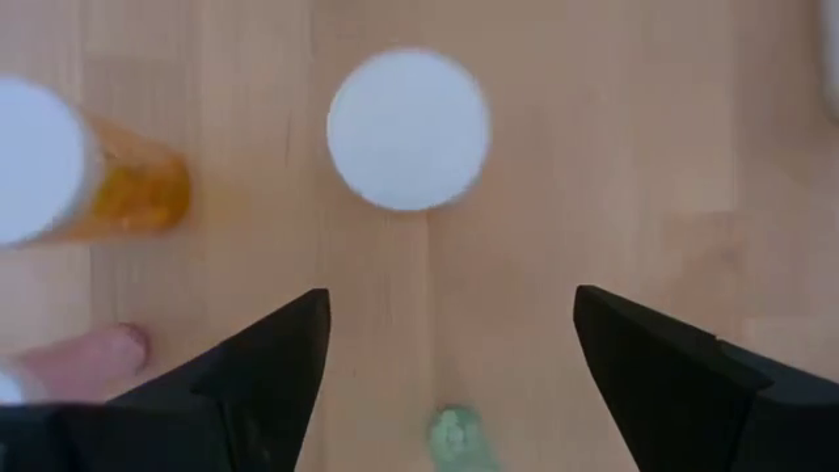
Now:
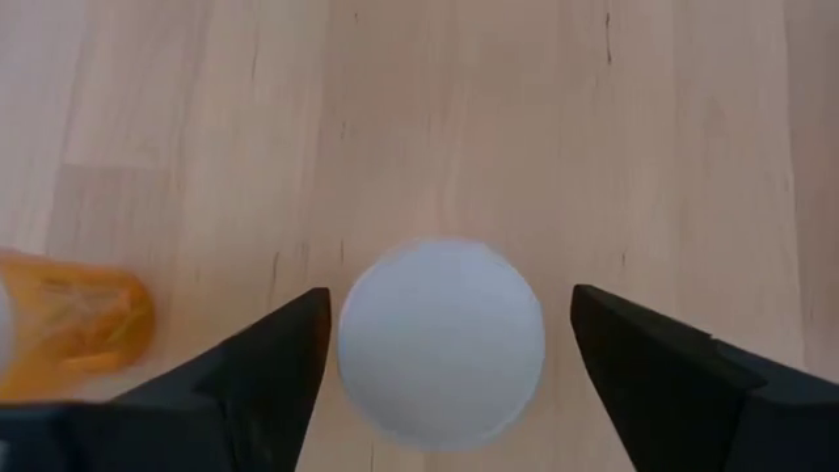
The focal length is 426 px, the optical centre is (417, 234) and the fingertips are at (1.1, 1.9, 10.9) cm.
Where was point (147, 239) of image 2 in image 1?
[171, 121]
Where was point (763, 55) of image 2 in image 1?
out of view
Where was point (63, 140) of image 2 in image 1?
[81, 32]
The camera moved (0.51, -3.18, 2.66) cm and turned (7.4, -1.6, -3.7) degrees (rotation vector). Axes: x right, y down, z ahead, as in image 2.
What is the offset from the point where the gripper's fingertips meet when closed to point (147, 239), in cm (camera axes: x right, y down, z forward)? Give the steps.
Same point in image 1: (171, 121)
Lens distortion: small
Corrected for the turn = (171, 121) rotated by (-7.4, 1.6, 3.7) degrees = (199, 165)
Disparity in y = 165 − 239 = -74 px
Pixels from centre = 165 − 234 = -69 px
Depth = (focal length × move down − pixels from centre × move ahead) ÷ disparity = (426 × (-3.18) − (-69) × 2.66) ÷ (-74) = (-1354.68 − (-183.54)) ÷ (-74) = -1171.14 ÷ (-74) = 15.8 cm
Right of the camera = (x − centre x) × depth ÷ focal length = (147 − 417) × 15.8 ÷ 426 = -10.0 cm
Down from the camera = (y − centre y) × depth ÷ focal length = (239 − 234) × 15.8 ÷ 426 = 0.2 cm
From the fingertips = (right, down, depth) − fingertips = (-10.0, 0.2, 15.8) − (1.1, 1.9, 10.9) = (-11.1, -1.7, 4.9) cm
Is that point where the fingertips would close? no
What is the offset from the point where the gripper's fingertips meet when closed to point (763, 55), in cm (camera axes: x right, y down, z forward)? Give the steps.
Same point in image 1: out of view, so can't triangulate
Estimated depth ≈ 17.1 cm
Right of the camera ≈ 14.1 cm
Down from the camera ≈ -7.3 cm
From the fingertips = (right, down, depth) − fingertips = (14.1, -7.3, 17.1) − (1.1, 1.9, 10.9) = (13.0, -9.2, 6.2) cm
Is that point where the fingertips would close? no
